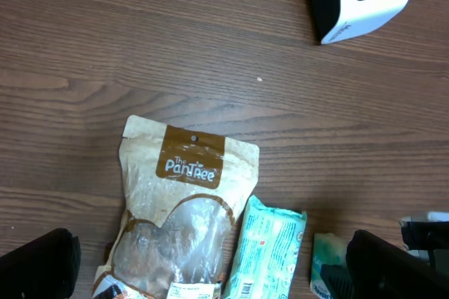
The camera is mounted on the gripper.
Query: If the end effector should aim straight at the barcode at [247, 286], what in-plane move is needed? Use centimeters. Digits only. Count left and up as positive.
Result: -4.9, -19.9
Query: By how much, and which way, is the PanTree snack pouch at [191, 169] off to the side of the gripper? Use centimeters. Digits only. Positive means left.
Result: 1.4
Query: How far do the arm's fingertips sit from the teal packet at [273, 228]? Use centimeters. Digits only.
Result: 22.9
Query: Give the depth of the barcode at [247, 286] relative to the camera. Use centimeters. Digits only.
Result: 30.3
Query: remaining end effector advance to the PanTree snack pouch at [191, 169]? Use centimeters. Digits only.
Result: 17.7
